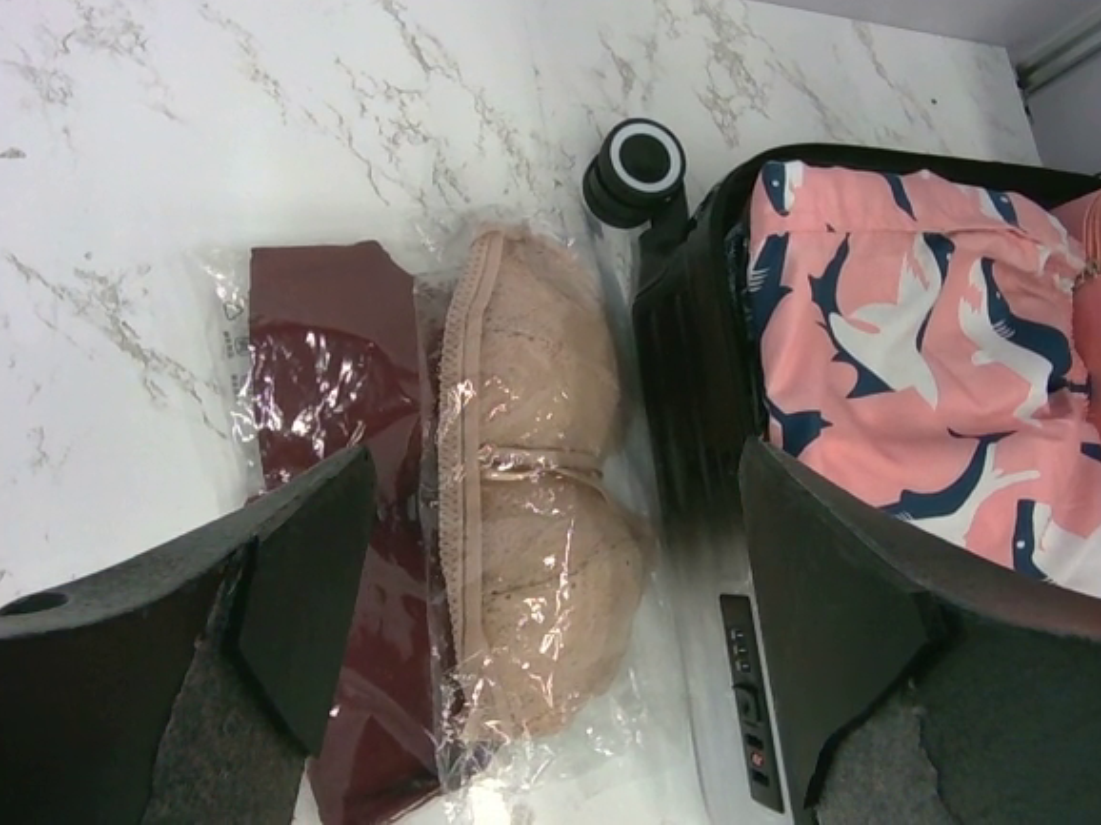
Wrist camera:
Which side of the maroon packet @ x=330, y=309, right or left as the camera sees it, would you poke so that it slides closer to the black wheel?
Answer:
left
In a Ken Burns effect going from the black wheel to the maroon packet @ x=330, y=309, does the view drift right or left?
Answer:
left
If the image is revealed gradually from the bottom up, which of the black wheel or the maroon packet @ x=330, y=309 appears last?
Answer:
the black wheel
